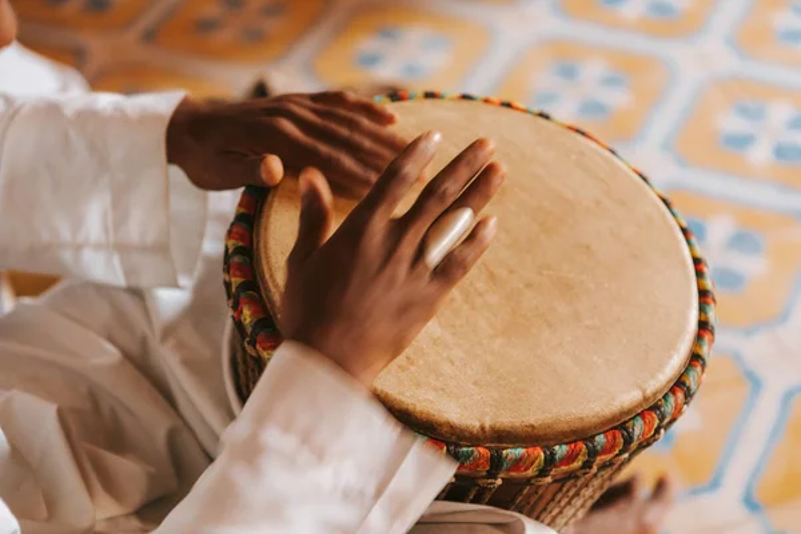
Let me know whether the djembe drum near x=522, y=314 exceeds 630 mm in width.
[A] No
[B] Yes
[A] No
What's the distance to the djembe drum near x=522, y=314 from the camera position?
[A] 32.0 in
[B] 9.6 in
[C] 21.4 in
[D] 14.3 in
[A] 32.0 in
